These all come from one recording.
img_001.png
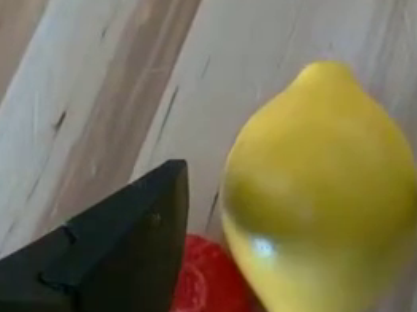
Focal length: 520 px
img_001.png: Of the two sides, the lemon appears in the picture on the right.
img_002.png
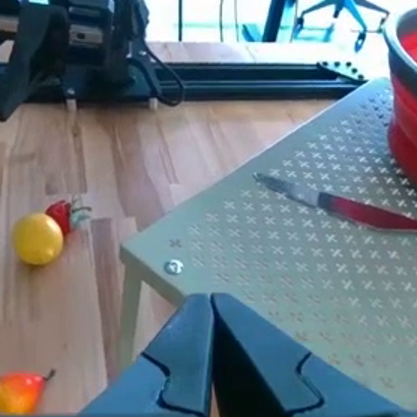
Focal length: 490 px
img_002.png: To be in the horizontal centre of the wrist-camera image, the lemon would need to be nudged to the right.
